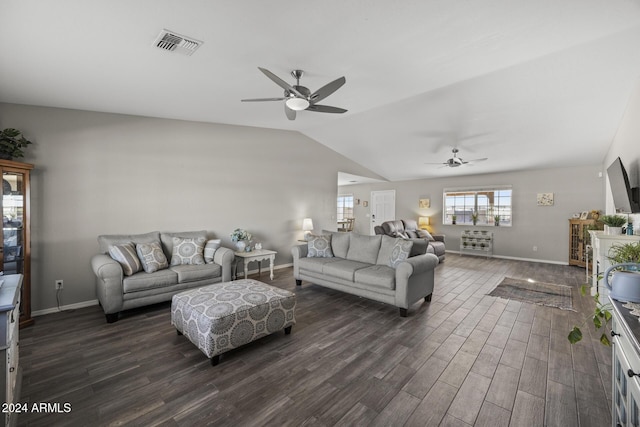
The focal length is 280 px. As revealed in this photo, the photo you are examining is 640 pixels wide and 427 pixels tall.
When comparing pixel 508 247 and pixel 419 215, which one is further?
pixel 419 215

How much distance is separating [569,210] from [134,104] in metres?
8.99

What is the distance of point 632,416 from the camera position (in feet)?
3.53

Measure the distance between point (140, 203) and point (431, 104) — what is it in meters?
4.75

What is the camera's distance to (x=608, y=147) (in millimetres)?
5391

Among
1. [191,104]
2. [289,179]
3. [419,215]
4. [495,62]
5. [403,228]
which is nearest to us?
[495,62]

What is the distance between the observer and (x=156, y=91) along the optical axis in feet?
10.9

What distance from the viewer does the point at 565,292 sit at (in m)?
4.37

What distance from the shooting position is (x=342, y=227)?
10.8 m

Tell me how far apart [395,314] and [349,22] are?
311cm

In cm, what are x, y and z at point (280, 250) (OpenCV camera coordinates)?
(-84, 79, 590)

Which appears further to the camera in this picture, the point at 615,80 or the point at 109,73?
the point at 615,80

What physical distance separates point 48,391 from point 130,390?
58cm

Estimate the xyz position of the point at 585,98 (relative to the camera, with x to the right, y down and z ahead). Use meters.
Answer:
(3.69, -1.60, 3.83)

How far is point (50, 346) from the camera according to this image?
8.65 feet

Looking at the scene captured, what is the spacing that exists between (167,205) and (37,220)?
4.84 ft

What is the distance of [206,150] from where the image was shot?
485 centimetres

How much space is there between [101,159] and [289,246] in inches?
141

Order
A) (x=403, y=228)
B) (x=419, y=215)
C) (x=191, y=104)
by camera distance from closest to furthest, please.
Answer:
(x=191, y=104), (x=403, y=228), (x=419, y=215)

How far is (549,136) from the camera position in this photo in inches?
201

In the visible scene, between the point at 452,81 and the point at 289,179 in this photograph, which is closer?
the point at 452,81

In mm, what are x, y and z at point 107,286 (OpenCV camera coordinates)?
(-2380, 818, 3092)

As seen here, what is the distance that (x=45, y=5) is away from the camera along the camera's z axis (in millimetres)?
1855
